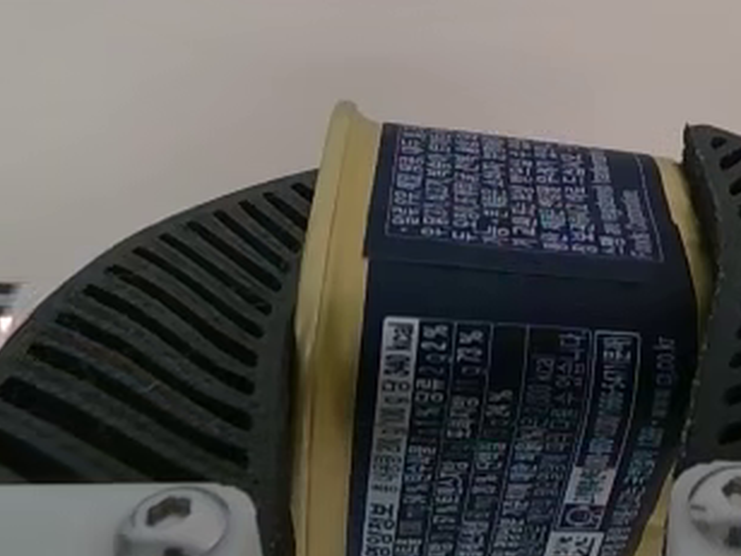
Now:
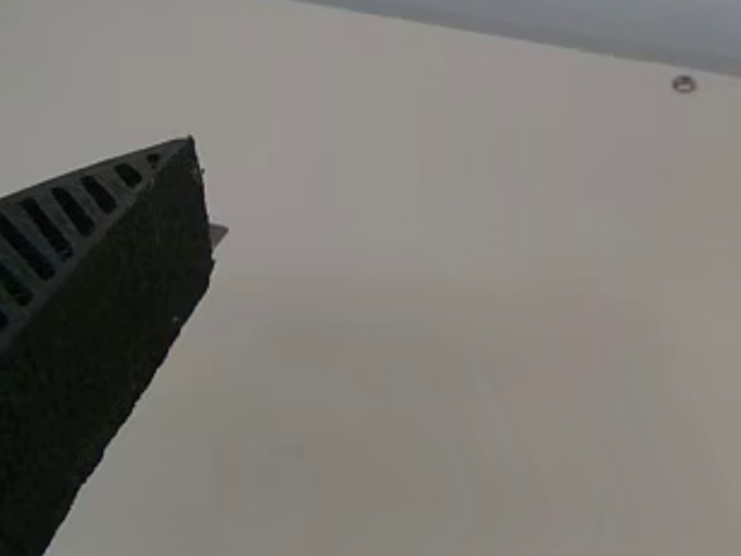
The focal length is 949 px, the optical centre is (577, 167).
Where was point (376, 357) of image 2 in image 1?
hidden
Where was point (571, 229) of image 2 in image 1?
hidden
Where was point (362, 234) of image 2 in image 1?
hidden
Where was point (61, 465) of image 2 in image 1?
on the gripper
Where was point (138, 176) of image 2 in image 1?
on the gripper
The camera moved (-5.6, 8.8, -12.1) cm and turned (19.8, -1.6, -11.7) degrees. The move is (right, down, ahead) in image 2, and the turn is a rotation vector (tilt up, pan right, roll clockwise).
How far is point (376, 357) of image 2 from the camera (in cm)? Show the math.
Same point in image 1: hidden, so can't triangulate
Depth by eye ~ 39.1 cm
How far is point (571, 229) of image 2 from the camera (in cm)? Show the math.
Same point in image 1: hidden, so can't triangulate
Depth by eye ~ 45.7 cm
